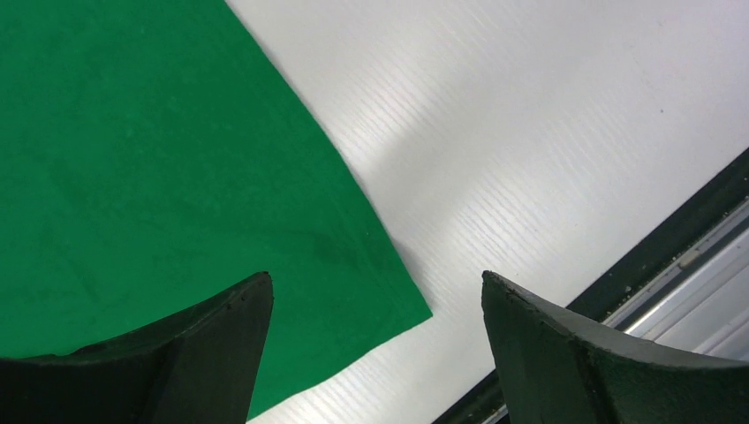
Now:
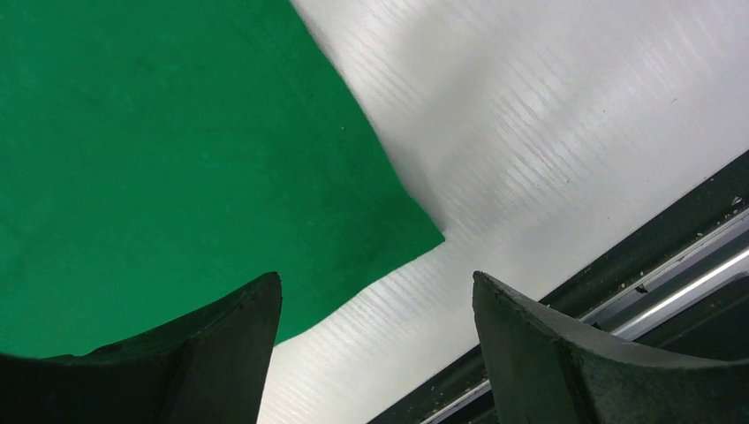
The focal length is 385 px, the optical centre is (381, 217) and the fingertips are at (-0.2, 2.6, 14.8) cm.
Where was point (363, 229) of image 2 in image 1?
[375, 304]
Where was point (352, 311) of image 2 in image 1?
[364, 371]
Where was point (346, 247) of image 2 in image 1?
[361, 318]
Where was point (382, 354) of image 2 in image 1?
[387, 410]
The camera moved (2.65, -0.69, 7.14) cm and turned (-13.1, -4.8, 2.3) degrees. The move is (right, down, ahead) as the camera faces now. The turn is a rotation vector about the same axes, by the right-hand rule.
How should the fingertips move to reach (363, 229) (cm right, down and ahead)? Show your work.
In image 1: (375, 304)
Lens distortion: small
Without the rotation = (375, 304) rotated by (13.1, 4.8, -2.3) degrees = (409, 214)
Parallax in x = 409 - 363 = 46 px
Pixels from centre = 409 - 381 = 28 px
Depth = (focal length × move right - pixels from centre × move ahead) / parallax = (385 × 2.65 - 28 × 7.14) / 46 = (1020.25 - 199.92) / 46 = 820.33 / 46 = 17.8 cm
Right of the camera = (x - centre x) × depth / focal length = (363 - 381) × 17.8 / 385 = -0.8 cm
Down from the camera = (y - centre y) × depth / focal length = (229 - 217) × 17.8 / 385 = 0.6 cm
From the fingertips = (right, down, depth) - fingertips = (-0.8, 0.6, 17.8) - (-0.2, 2.6, 14.8) = (-0.6, -2.0, 3.0) cm
Would the fingertips close on that exact spot? no
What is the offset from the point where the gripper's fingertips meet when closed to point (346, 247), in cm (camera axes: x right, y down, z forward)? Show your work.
In image 1: (361, 318)
Lens distortion: small
Without the rotation = (361, 318) rotated by (13.1, 4.8, -2.3) degrees = (396, 228)
Parallax in x = 396 - 346 = 50 px
Pixels from centre = 396 - 381 = 15 px
Depth = (focal length × move right - pixels from centre × move ahead) / parallax = (385 × 2.65 - 15 × 7.14) / 50 = (1020.25 - 107.1) / 50 = 913.15 / 50 = 18.3 cm
Right of the camera = (x - centre x) × depth / focal length = (346 - 381) × 18.3 / 385 = -1.7 cm
Down from the camera = (y - centre y) × depth / focal length = (247 - 217) × 18.3 / 385 = 1.4 cm
From the fingertips = (right, down, depth) - fingertips = (-1.7, 1.4, 18.3) - (-0.2, 2.6, 14.8) = (-1.5, -1.2, 3.5) cm
Would the fingertips close on that exact spot? no
